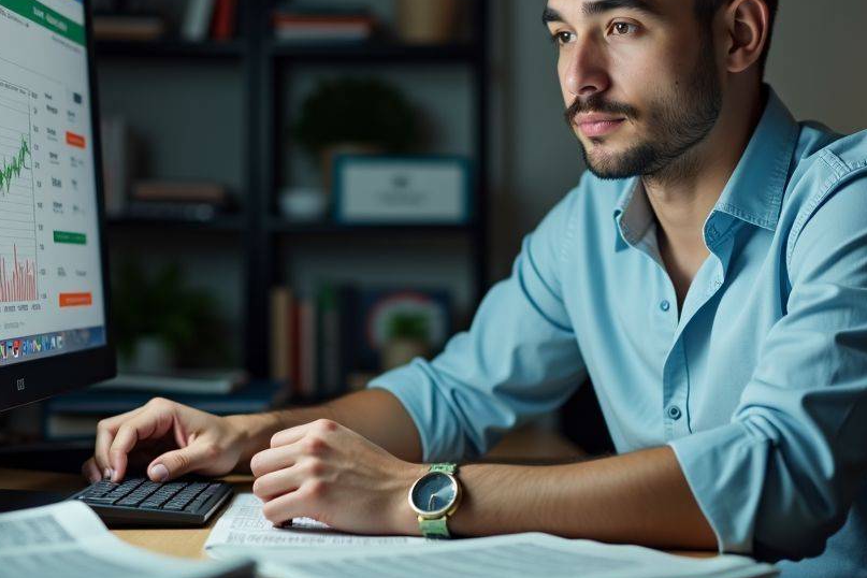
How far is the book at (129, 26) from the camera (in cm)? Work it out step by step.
Edge pixels: (92, 28), (166, 29)
Physical span ≈ 17.6 cm
Span in the image = √((166 − 92)² + (29 − 28)²) = 74 px
Focal length ≈ 1170 px
Depth = focal length × physical span / span in the image = 1170 × 17.6 / 74 = 278.3 cm
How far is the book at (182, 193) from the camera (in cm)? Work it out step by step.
Edge pixels: (131, 189), (233, 194)
Physical span ≈ 24.6 cm
Span in the image = √((233 − 131)² + (194 − 189)²) = 102 px
Depth = focal length × physical span / span in the image = 1170 × 24.6 / 102 = 282.2 cm
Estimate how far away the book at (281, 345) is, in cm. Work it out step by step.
Edge pixels: (288, 287), (288, 390)
Physical span ≈ 24.7 cm
Span in the image = 390 − 287 = 103 px
Depth = focal length × physical span / span in the image = 1170 × 24.7 / 103 = 280.6 cm
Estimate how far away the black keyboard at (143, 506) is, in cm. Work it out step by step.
Edge pixels: (72, 497), (232, 497)
Physical span ≈ 13.1 cm
Span in the image = 232 − 72 = 160 px
Depth = focal length × physical span / span in the image = 1170 × 13.1 / 160 = 95.8 cm
